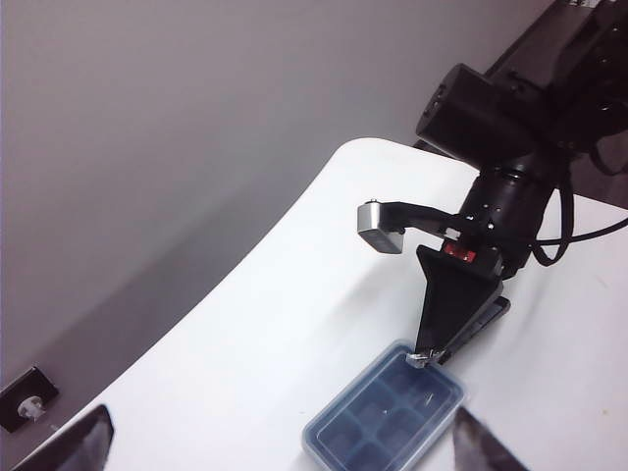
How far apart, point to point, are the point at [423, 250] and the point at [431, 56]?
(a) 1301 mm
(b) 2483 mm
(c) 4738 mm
(a) 1301 mm
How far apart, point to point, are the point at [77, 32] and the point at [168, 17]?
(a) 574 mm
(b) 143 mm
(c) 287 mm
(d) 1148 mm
(b) 143 mm
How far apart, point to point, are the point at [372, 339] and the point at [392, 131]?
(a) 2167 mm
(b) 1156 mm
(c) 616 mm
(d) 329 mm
(b) 1156 mm
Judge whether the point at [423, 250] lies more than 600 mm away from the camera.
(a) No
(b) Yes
(a) No
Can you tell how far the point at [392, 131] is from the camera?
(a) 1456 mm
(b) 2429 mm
(a) 1456 mm
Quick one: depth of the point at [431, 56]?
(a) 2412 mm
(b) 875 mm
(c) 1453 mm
(c) 1453 mm
